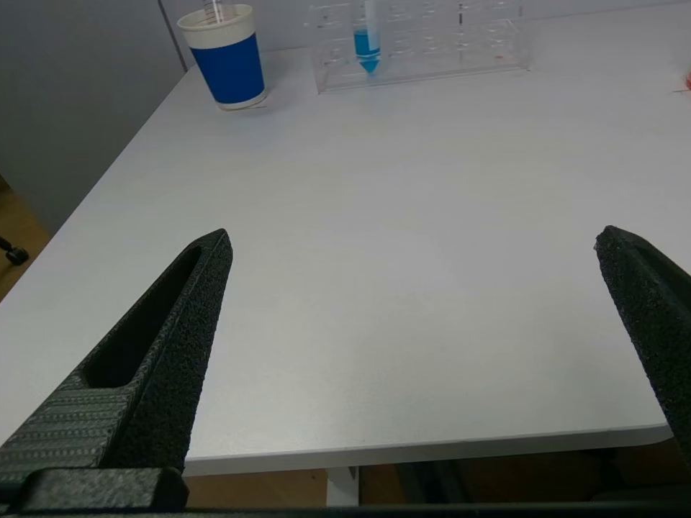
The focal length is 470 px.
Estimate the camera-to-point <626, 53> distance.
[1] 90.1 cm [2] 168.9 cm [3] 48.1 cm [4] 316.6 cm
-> 3
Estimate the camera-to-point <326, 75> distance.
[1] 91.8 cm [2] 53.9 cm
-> 2
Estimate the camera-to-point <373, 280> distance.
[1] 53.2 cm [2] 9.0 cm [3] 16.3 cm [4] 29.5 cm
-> 4
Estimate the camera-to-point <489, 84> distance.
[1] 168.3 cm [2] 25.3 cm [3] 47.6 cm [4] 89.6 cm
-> 3
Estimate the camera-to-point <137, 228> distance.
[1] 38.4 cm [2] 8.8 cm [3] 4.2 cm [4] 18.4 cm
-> 1
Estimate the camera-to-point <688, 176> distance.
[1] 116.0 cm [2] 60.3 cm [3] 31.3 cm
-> 3
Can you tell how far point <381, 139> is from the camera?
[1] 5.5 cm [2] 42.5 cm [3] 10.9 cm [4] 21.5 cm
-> 2
